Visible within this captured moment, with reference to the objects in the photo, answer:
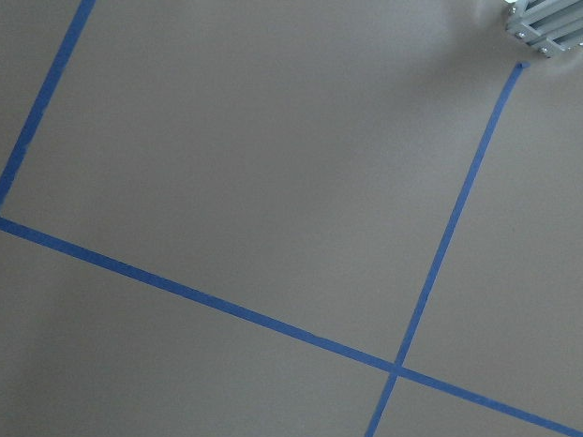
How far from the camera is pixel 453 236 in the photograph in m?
0.458

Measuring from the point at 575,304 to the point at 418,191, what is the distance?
0.241m

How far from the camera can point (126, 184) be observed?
37.7 centimetres

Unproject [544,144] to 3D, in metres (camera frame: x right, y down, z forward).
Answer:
(0.277, -0.081, 0.478)

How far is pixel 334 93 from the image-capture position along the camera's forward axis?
41.8cm

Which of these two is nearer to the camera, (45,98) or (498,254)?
(45,98)

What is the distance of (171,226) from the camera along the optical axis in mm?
388

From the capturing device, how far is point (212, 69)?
38.9 cm

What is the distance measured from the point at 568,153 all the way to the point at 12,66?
55.5 cm

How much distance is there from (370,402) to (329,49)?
353mm

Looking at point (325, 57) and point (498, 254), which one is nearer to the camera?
point (325, 57)

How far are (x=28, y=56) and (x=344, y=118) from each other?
0.276 metres

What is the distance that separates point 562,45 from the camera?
44.5cm

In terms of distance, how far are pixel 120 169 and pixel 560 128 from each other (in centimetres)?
46.1

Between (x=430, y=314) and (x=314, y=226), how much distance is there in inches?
6.25

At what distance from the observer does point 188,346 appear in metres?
0.397

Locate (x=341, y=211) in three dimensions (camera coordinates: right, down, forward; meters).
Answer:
(0.049, -0.007, 0.426)

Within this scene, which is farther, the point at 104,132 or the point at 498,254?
the point at 498,254

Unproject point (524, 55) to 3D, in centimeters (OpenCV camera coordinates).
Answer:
(24.8, -17.4, 46.5)

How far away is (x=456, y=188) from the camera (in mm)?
456

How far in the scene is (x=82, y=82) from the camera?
36.5cm

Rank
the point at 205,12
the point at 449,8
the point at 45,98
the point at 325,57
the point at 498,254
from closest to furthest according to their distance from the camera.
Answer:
the point at 45,98
the point at 205,12
the point at 325,57
the point at 449,8
the point at 498,254

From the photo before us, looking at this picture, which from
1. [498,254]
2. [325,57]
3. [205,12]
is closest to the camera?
[205,12]
